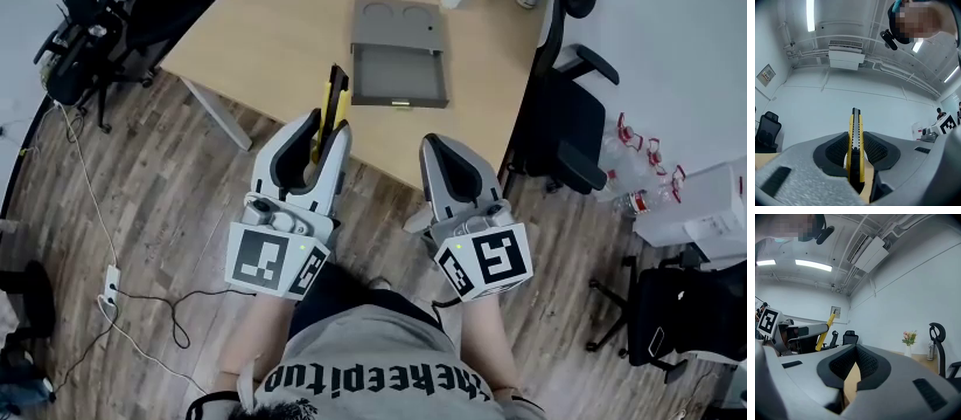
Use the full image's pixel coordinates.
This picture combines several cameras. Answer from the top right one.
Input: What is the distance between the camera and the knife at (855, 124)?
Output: about 0.4 feet
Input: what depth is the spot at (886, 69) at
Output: about 5.2 feet
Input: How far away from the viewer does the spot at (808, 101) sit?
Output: about 3.9 feet
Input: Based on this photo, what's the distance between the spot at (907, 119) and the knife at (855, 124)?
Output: about 6.5 feet
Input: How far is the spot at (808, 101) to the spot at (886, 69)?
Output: about 7.5 feet
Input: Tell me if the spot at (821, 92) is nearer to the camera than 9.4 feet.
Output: yes
